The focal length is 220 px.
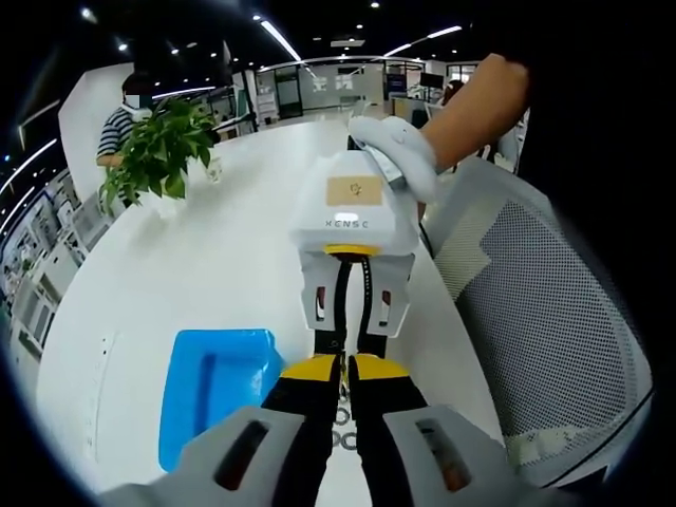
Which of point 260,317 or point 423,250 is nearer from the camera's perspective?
point 260,317

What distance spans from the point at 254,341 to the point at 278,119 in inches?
257.40

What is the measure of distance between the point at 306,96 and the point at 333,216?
652.8 centimetres

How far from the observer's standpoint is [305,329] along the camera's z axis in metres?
0.25

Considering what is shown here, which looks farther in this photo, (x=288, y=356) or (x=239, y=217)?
(x=239, y=217)

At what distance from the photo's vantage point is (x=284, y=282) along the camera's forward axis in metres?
0.31

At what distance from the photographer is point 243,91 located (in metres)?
1.31

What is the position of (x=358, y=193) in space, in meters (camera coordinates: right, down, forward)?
(0.007, -0.027, 0.098)

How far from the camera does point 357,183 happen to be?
99 millimetres

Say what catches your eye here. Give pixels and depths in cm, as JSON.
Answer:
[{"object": "blue container", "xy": [211, 390], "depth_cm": 18.7}]

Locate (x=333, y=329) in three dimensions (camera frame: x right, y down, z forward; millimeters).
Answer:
(-7, 57, 163)

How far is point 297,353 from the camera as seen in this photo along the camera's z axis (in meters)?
0.23

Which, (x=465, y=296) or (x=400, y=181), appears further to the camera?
(x=465, y=296)

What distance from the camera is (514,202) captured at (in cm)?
22.0

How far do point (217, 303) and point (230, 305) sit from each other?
0.03 metres

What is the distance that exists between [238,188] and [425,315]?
599mm

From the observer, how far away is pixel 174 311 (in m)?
0.27

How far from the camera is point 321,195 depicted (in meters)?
0.10
